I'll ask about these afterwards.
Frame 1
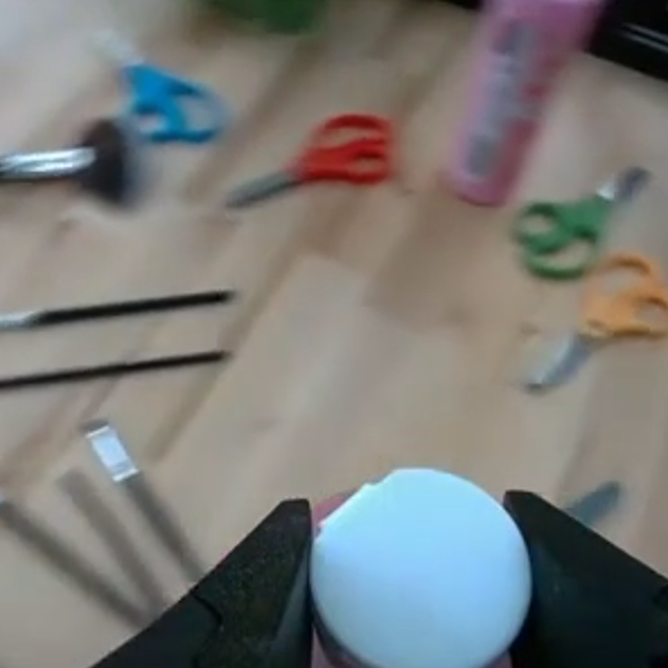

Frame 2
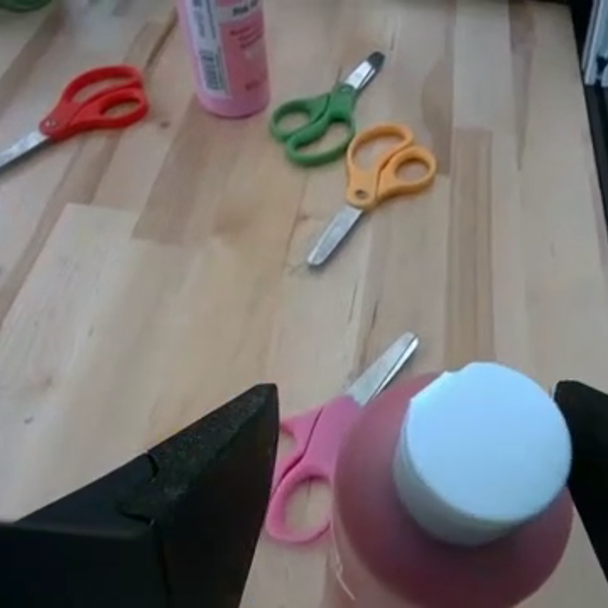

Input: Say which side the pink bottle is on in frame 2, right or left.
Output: right
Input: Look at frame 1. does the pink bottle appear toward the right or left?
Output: right
